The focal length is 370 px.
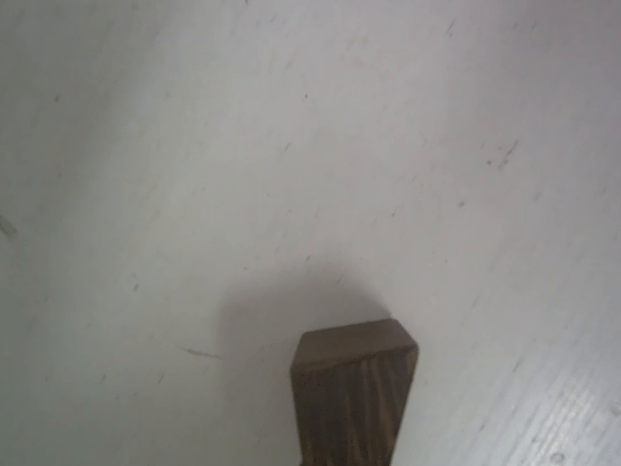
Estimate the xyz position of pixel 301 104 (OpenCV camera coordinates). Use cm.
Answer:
(-0.2, -3.1, 10.2)

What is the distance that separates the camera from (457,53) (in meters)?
0.097

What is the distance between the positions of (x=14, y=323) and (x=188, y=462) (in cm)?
6.0

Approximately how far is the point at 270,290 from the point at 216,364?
2.4 centimetres

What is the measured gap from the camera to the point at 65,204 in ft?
0.359

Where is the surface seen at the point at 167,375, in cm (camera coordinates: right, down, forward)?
(-3.9, 3.7, 10.4)

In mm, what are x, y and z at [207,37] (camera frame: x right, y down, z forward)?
(-26, -47, 106)

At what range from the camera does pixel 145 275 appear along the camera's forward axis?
106 millimetres

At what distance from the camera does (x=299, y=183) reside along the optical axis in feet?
0.331

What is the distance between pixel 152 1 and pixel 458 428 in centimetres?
13.4

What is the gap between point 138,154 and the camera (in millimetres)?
107

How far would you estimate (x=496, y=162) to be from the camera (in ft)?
0.310

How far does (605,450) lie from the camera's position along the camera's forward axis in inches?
3.48

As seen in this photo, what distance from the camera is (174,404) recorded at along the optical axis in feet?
0.340

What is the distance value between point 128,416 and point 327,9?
4.53 inches

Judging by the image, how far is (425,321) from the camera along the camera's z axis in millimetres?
95

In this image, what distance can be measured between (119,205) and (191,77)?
0.122 feet

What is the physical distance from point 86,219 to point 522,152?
0.117 meters
